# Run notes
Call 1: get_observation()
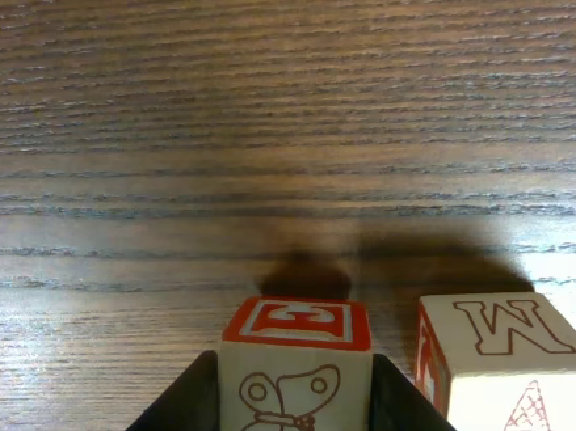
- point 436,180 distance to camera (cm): 9.8
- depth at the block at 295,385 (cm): 8.1
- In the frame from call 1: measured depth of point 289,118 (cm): 9.5
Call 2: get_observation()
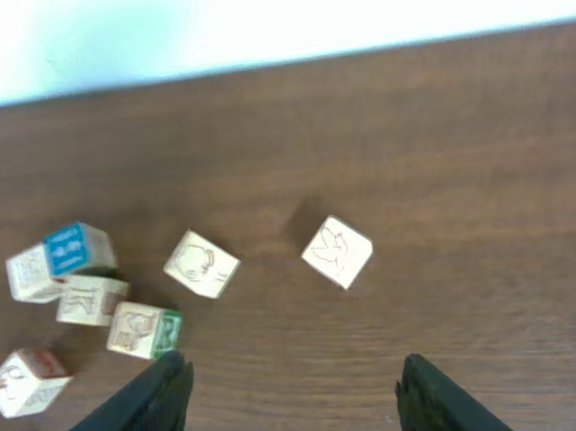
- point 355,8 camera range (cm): 28.6
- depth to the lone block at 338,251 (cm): 24.9
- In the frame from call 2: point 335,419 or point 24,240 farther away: point 24,240
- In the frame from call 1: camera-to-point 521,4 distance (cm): 8.4
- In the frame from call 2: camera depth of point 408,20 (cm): 29.8
